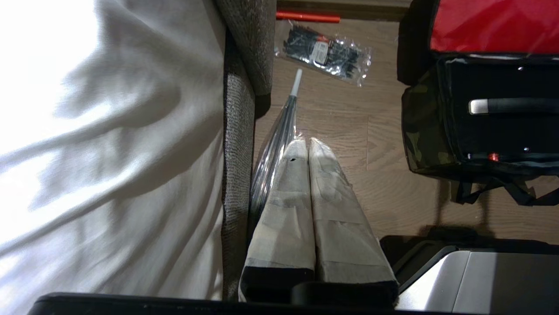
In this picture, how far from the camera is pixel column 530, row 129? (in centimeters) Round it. Its depth is about 51 cm.
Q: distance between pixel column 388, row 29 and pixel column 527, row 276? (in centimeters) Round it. Just about 57 cm.
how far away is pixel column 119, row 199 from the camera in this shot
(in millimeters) Estimated at 141 mm.
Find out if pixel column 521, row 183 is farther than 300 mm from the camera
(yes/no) yes
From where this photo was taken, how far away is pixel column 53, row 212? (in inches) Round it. 4 in from the camera.
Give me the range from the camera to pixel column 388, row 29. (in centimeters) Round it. Looks like 68 cm.
